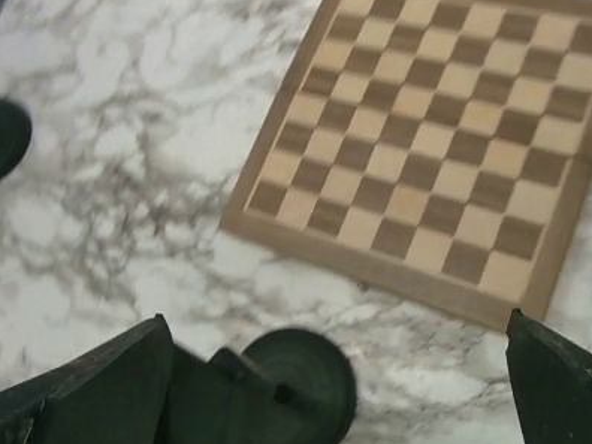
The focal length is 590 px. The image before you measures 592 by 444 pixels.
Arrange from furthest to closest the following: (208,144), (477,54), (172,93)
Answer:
(172,93) → (208,144) → (477,54)

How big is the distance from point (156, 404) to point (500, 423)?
342 mm

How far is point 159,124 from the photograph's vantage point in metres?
0.639

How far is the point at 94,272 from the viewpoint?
1.992 feet

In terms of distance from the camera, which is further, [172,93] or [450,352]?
[172,93]

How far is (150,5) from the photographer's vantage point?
2.321 ft

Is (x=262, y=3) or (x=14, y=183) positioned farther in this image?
(x=14, y=183)

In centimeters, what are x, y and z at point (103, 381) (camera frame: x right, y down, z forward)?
(-3.6, 3.0, 11.4)

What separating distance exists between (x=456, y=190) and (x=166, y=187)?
296 millimetres

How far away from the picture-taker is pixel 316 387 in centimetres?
46.1

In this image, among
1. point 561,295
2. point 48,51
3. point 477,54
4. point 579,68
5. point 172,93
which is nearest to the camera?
point 561,295

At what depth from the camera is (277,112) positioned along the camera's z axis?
552mm

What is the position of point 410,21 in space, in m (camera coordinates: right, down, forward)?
(0.103, -0.180, 0.528)

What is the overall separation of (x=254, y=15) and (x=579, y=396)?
1.989 feet

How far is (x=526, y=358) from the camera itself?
0.403 feet

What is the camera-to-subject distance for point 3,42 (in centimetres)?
79.1

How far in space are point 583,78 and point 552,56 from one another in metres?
0.033

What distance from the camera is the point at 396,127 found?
496mm

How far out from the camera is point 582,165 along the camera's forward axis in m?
0.423

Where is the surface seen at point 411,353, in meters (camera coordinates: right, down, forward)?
(0.092, 0.104, 0.454)

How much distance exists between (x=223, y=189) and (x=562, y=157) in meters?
0.310

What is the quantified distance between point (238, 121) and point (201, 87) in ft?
0.224

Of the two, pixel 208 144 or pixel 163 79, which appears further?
pixel 163 79
